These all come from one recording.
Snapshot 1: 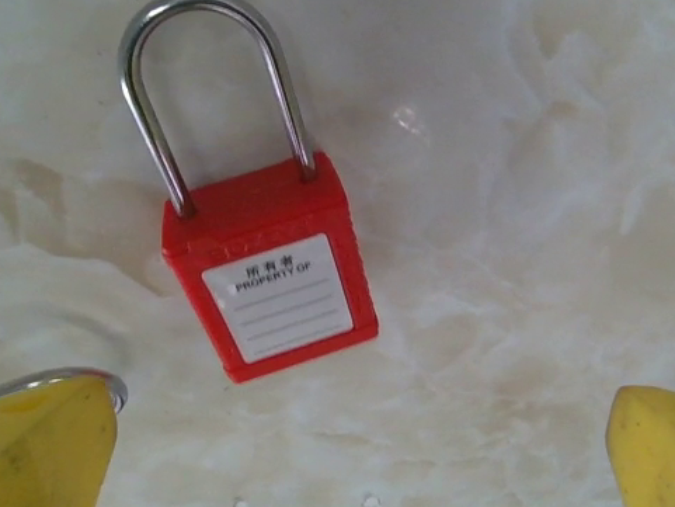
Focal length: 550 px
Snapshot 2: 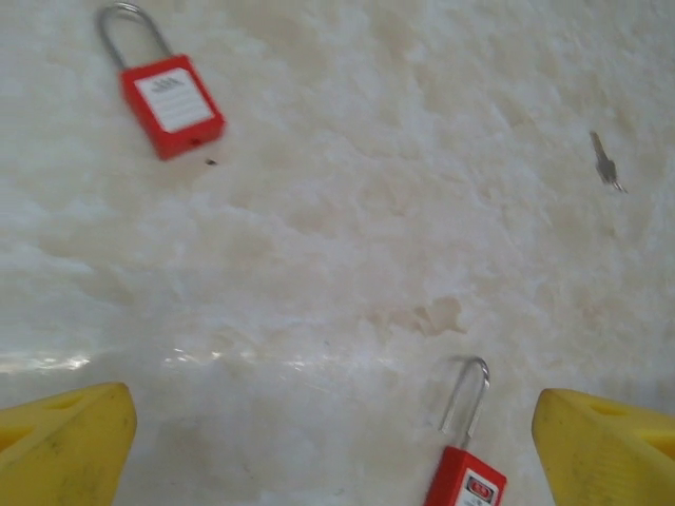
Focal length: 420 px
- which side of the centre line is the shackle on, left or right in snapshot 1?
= left
